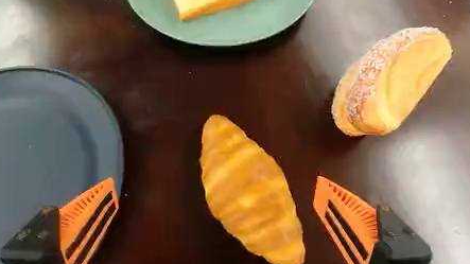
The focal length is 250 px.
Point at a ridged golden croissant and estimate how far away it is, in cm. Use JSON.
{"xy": [246, 191], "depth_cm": 19.3}
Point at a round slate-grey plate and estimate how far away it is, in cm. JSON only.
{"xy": [16, 141], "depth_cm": 25.6}
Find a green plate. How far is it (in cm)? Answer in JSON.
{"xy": [249, 22], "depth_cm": 31.1}
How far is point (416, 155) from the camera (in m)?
0.246
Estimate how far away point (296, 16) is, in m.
0.301
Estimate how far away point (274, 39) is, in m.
0.309
